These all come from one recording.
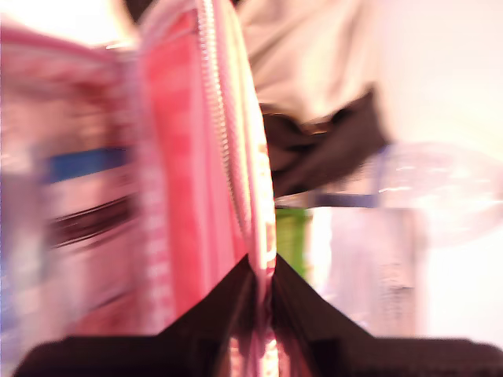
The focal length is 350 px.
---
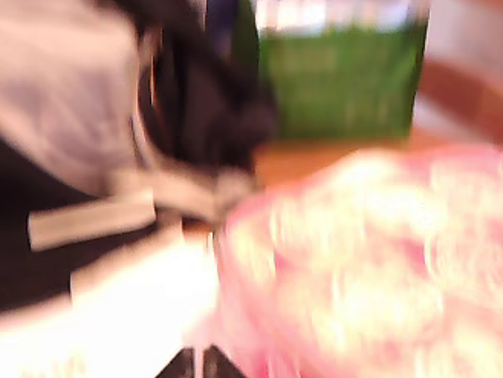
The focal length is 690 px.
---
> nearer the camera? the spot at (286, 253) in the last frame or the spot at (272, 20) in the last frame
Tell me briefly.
The spot at (286, 253) in the last frame is closer to the camera.
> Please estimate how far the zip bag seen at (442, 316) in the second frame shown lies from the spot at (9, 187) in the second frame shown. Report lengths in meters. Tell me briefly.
0.327 m or so.
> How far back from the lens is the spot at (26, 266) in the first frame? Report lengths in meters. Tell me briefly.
0.185 m.
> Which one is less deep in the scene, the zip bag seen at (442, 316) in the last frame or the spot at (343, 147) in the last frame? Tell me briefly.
That's the zip bag seen at (442, 316) in the last frame.
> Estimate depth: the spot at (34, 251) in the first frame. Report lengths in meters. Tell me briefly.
Somewhere near 0.188 m.
